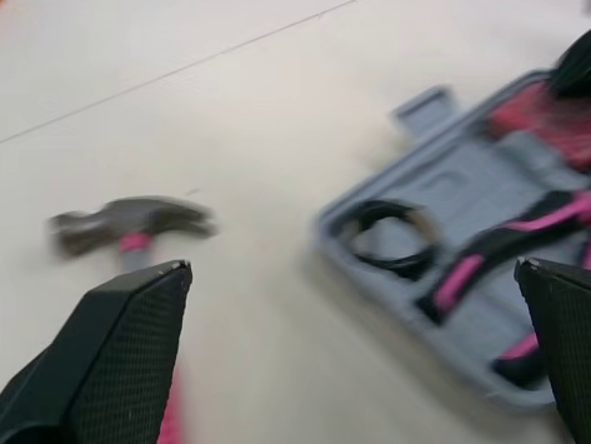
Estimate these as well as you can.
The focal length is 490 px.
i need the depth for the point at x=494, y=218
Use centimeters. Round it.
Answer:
Somewhere near 22 centimeters.
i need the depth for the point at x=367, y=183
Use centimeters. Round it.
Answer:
Somewhere near 23 centimeters.
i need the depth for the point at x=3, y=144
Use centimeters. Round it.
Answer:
Somewhere near 31 centimeters.
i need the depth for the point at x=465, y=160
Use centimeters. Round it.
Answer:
Somewhere near 25 centimeters.
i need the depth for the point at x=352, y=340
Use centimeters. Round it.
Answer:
Somewhere near 19 centimeters.
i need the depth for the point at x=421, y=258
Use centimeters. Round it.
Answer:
Somewhere near 20 centimeters.
